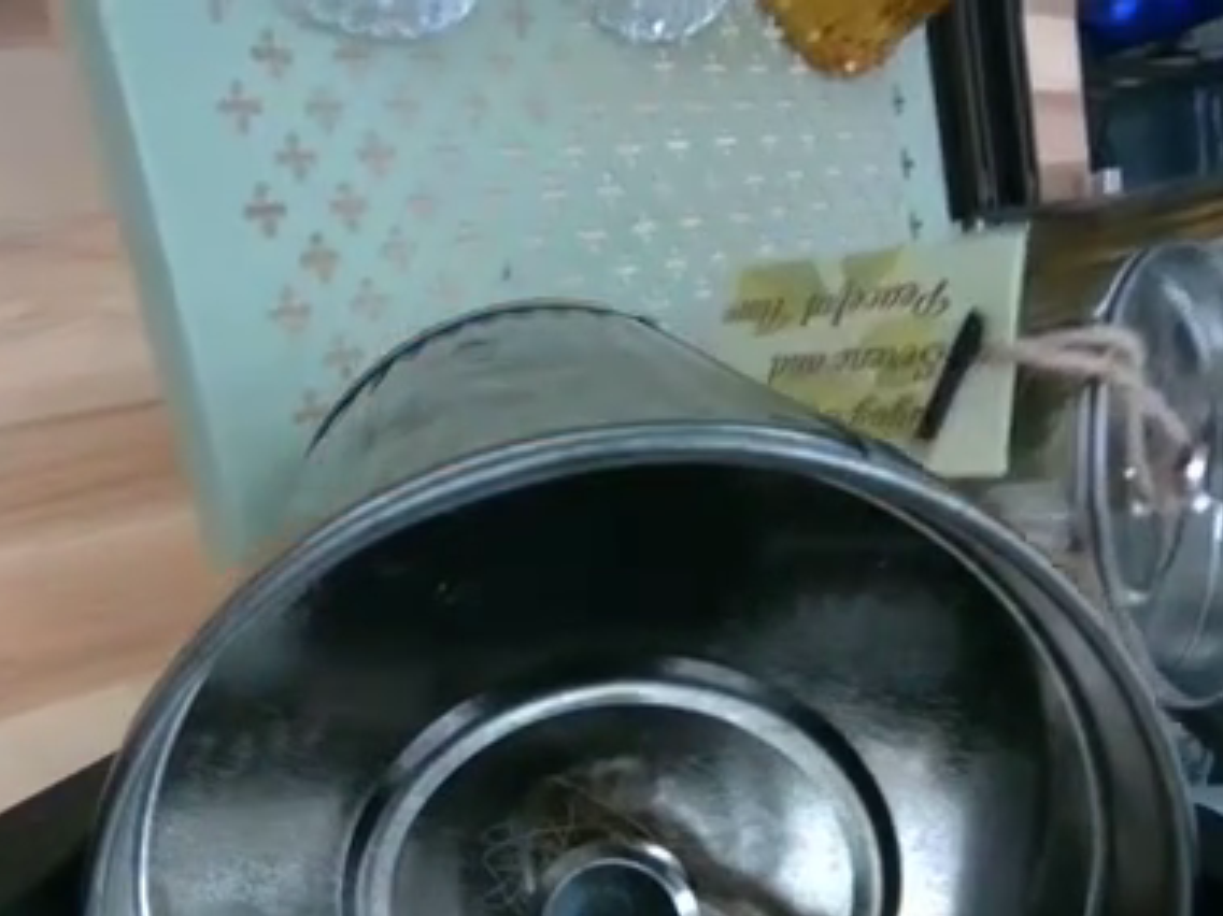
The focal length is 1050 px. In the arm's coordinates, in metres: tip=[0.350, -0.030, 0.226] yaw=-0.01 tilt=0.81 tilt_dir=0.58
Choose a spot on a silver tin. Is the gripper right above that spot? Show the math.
Silver tin: pixel (653, 666)
Spot straight below the gripper: (588, 773)
Error right in the image ≈ -0.020 m (as if seen from straight overhead; perspective puts the point's pixel right of the landing spot)
Error up in the image ≈ 0.011 m
Image right, in the arm's axes = (cos(yaw), sin(yaw)) = (cos(-0.01), sin(-0.01)) = (1.000, -0.010)
Image up, in the arm's axes = (-sin(yaw), cos(yaw)) = (0.010, 1.000)
Move = error right × image right + error up × image up = -0.020 × (1.000, -0.010) + 0.011 × (0.010, 1.000) = (-0.020, 0.011) m
Target = tip + move = (0.350, -0.030) + (-0.020, 0.011) = (0.330, -0.019) m
Length of the move = √((-0.020)² + 0.011²) = 0.023 m
Lined up (within 0.02 m)? 0.023 ≥ 0.02, so no
